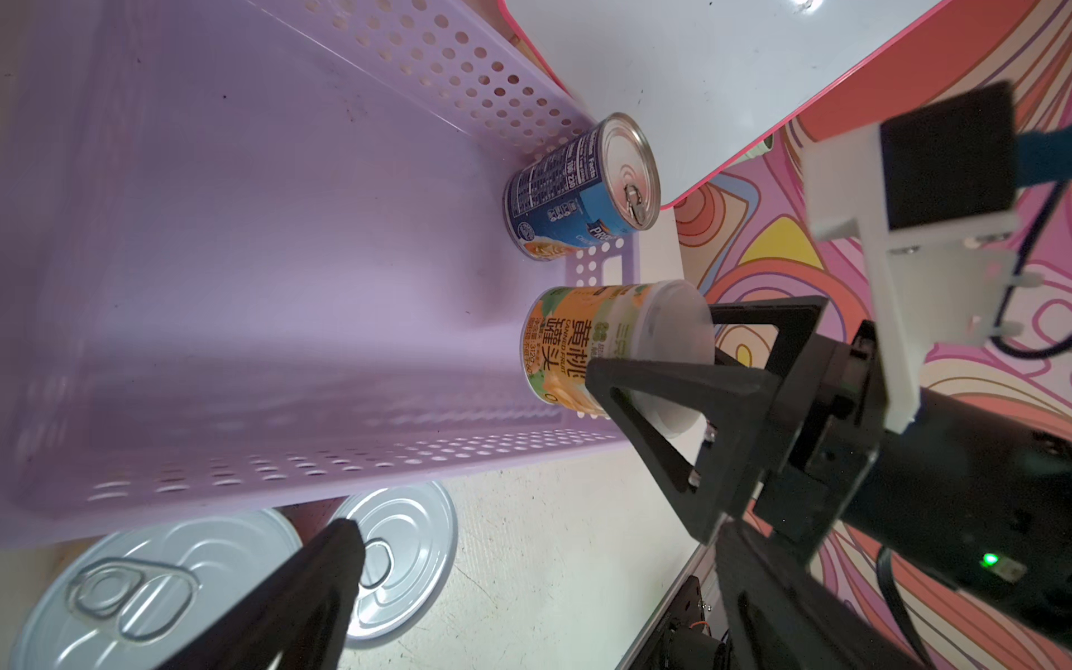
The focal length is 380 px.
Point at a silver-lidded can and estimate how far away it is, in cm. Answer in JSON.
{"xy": [582, 199], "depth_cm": 28.6}
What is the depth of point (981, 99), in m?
0.10
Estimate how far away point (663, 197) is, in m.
0.43
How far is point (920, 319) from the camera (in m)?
0.12
